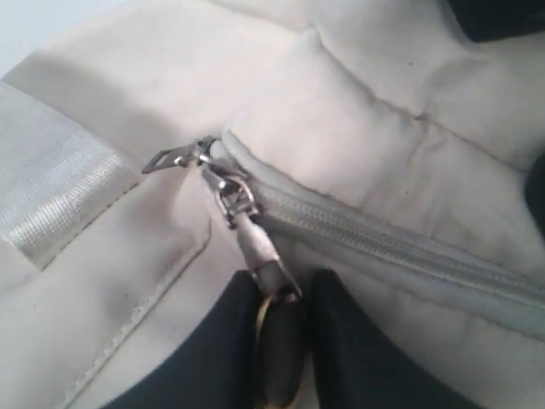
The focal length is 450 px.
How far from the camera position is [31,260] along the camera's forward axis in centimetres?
11.9

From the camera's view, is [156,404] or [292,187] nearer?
[156,404]

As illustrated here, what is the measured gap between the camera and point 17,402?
4.69 inches

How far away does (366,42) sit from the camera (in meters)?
0.127

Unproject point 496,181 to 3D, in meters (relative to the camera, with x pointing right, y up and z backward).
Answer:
(0.057, 0.006, -0.116)

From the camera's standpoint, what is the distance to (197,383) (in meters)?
0.070

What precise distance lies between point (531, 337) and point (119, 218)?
0.111 meters

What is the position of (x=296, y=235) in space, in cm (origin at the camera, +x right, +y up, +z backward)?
(0.6, -0.8, -11.9)

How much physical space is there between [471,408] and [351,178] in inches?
2.54

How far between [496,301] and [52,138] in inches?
4.97

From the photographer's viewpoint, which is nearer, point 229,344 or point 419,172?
point 229,344

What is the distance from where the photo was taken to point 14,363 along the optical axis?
0.123 meters

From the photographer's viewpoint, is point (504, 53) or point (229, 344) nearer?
point (229, 344)

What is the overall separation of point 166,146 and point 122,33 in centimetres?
5.5

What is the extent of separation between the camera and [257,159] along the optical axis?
125mm

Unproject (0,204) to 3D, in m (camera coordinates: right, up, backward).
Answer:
(-0.071, 0.000, -0.121)

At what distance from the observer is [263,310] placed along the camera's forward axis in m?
0.105

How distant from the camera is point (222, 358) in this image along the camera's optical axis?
3.05 inches

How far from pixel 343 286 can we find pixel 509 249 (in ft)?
0.138

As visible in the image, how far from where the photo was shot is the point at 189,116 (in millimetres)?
151
